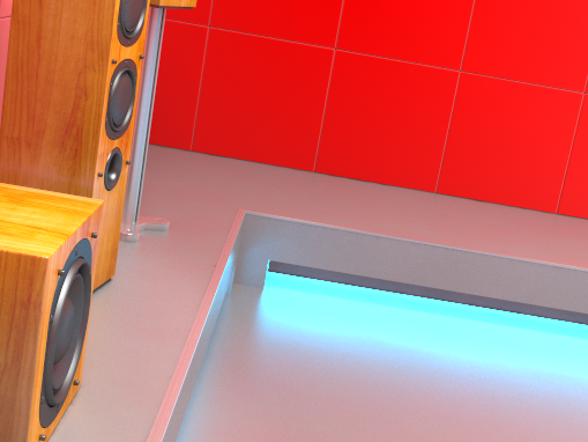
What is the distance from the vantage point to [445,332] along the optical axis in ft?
10.8

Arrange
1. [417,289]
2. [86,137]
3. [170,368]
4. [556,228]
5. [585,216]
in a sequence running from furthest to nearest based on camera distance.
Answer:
[585,216], [556,228], [417,289], [86,137], [170,368]

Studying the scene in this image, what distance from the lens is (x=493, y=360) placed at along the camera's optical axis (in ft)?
10.2

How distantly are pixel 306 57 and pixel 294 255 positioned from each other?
3.23 feet

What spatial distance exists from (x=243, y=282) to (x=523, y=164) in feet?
4.43

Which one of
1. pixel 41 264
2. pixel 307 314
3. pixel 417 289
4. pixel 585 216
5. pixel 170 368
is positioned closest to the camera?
pixel 41 264

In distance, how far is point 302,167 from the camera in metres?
4.12

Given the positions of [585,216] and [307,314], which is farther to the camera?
[585,216]

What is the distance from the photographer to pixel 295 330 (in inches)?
122

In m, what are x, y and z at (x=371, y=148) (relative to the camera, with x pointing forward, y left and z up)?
(4.09, -0.31, 0.29)

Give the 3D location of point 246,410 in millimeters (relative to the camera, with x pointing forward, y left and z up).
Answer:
(2512, 115, -461)

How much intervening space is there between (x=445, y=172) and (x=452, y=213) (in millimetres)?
320

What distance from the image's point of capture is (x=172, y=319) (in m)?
2.32

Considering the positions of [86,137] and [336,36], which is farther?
[336,36]

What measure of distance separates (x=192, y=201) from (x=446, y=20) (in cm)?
131

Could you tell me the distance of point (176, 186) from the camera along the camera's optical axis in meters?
3.52

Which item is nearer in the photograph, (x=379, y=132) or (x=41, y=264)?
(x=41, y=264)

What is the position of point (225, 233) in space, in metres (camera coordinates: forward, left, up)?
(3.07, 0.20, -0.04)

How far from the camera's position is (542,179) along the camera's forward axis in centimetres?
409

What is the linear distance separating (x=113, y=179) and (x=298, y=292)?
1.20 metres

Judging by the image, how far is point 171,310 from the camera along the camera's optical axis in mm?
2377

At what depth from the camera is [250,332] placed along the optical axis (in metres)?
3.01

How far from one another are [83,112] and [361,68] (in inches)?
77.5
